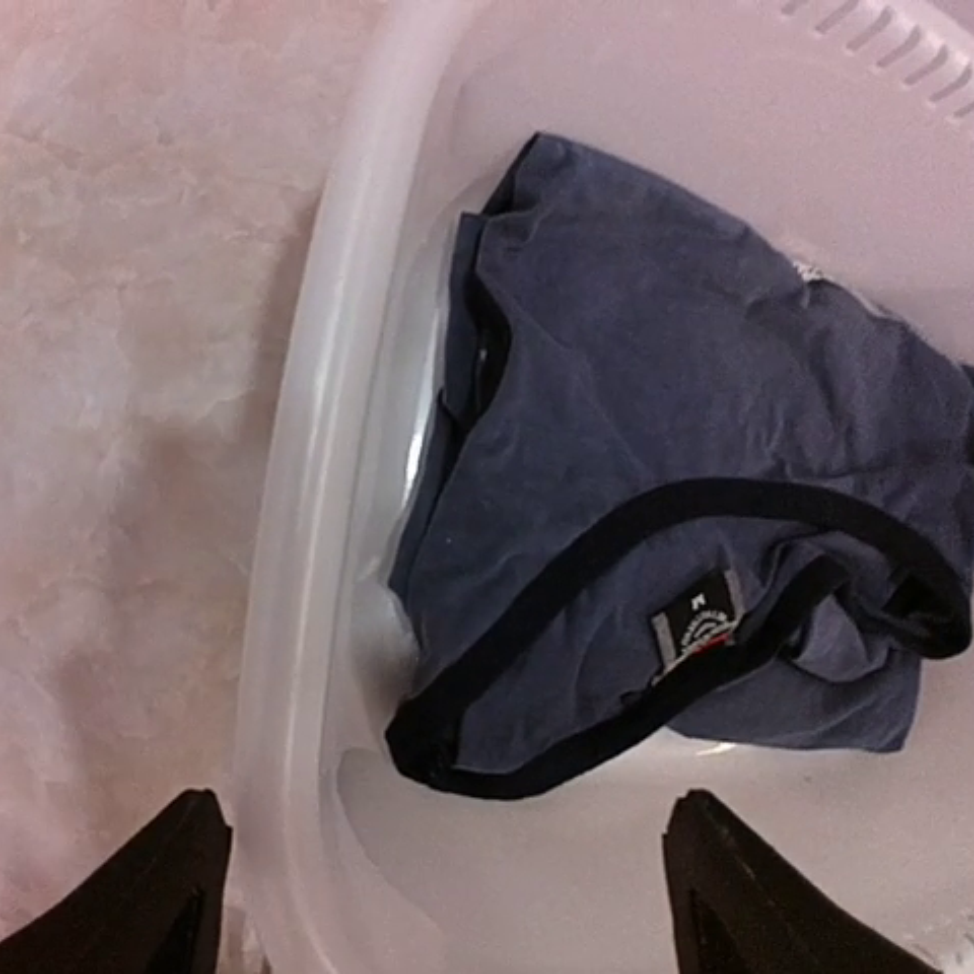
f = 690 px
Along where the gripper points, the separation between its tips and the blue garment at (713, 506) is 16.1 cm.
Lining my fingers up with the blue garment takes a sideways move of 10.2 cm right.
